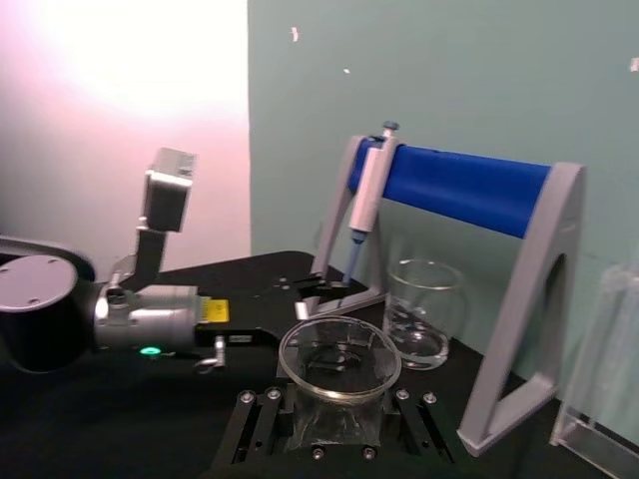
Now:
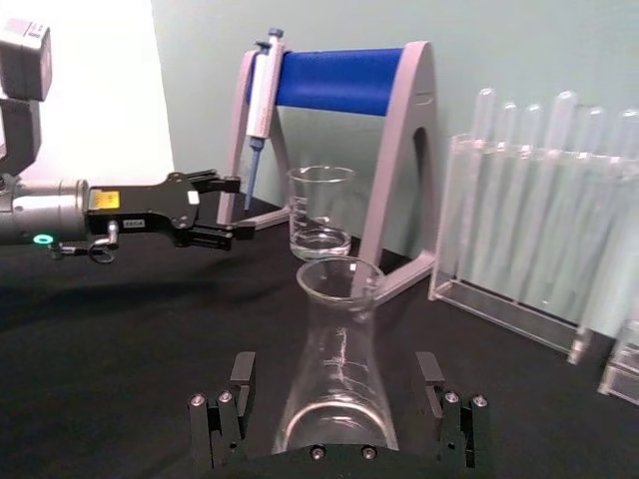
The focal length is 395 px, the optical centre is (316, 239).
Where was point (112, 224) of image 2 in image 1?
[219, 340]
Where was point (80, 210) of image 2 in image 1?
[191, 324]
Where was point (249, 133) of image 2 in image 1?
[352, 225]
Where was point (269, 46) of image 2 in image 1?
[383, 139]
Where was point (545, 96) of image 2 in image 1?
out of view
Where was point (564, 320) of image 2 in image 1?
out of view
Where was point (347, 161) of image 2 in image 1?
[448, 257]
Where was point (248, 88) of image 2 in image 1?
[352, 175]
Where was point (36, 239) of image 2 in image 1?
[143, 351]
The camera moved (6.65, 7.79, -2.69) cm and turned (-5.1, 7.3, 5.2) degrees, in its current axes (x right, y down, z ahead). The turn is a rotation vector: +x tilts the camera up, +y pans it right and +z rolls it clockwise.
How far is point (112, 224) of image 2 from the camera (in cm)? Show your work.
Same point in image 1: (219, 340)
Lens distortion: small
Without the rotation = (219, 340) rotated by (5.1, -7.3, -5.2) degrees = (175, 317)
Shift in y = 317 - 224 = 93 px
Pixels from centre = 317 - 239 = 78 px
Depth = (focal length * move down - pixels from centre * move ahead) / shift = (395 * 7.79 - 78 * (-2.69)) / 93 = (3077.05 - (-209.82)) / 93 = 3286.87 / 93 = 35.3 cm
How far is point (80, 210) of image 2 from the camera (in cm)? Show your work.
Same point in image 1: (191, 324)
Lens distortion: small
Without the rotation = (191, 324) rotated by (5.1, -7.3, -5.2) degrees = (143, 305)
Shift in y = 305 - 210 = 95 px
Pixels from centre = 305 - 239 = 66 px
Depth = (focal length * move down - pixels from centre * move ahead) / shift = (395 * 7.79 - 66 * (-2.69)) / 95 = (3077.05 - (-177.54)) / 95 = 3254.59 / 95 = 34.3 cm
